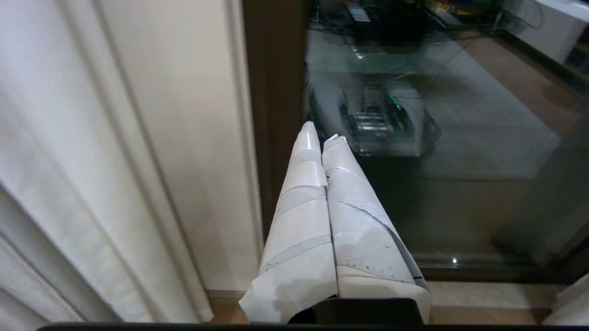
Q: Determine the additional camera distance of the spot at [199, 189] over the spot at [98, 110]. Give it in metres.
A: 0.239 metres
Q: Compare the depth of the spot at [454, 113] and the flat cream wall strip at [193, 137]. Which is farther?
A: The spot at [454, 113]
Q: Estimate depth: the spot at [433, 69]. Give it in metres.
A: 0.598 metres
Q: Tell me the distance from the viewpoint to the spot at [24, 158]. Give it in metres.
A: 0.375 metres
Q: how far apart the flat cream wall strip at [193, 137] and the spot at [98, 110]
Give it in metres.
A: 0.171 metres
Q: distance from camera to the spot at [233, 162], in metres?
A: 0.595 metres
